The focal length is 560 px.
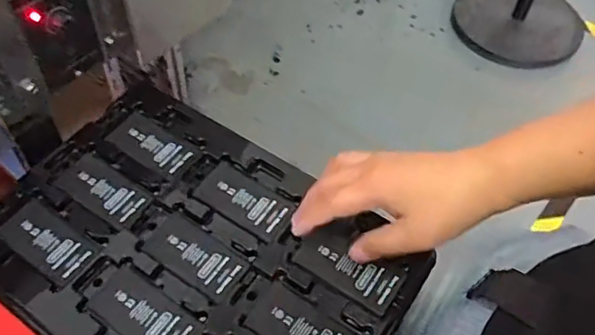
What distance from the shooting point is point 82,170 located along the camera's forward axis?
0.505 metres

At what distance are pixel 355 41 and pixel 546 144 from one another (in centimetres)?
115.5

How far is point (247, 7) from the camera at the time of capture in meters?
1.466

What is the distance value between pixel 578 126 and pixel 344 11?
1.274m

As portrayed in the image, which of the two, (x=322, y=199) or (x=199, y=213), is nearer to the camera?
(x=322, y=199)

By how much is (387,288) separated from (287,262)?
82 mm

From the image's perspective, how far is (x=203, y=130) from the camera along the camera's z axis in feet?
1.735

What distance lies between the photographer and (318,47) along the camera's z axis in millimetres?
1428

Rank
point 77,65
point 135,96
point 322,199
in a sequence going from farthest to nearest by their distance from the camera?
point 135,96 > point 77,65 > point 322,199

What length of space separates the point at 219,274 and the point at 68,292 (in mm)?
117

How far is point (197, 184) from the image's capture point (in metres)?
0.498

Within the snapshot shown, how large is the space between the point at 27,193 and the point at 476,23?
1277mm

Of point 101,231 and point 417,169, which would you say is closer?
point 417,169

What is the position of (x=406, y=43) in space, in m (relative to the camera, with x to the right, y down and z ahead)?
(0.287, -0.326, 1.474)

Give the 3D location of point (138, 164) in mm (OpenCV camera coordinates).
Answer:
(-144, -2, 508)

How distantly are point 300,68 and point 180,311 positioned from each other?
1.020m

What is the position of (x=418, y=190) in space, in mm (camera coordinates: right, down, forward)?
(79, 15, 365)

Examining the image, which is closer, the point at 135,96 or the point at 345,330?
the point at 345,330

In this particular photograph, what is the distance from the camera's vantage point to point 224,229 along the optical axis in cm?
47.2

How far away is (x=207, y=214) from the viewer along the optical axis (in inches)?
18.75

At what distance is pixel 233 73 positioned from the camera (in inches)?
53.62

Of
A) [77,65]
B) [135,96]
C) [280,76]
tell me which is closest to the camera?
[77,65]

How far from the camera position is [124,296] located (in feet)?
1.438
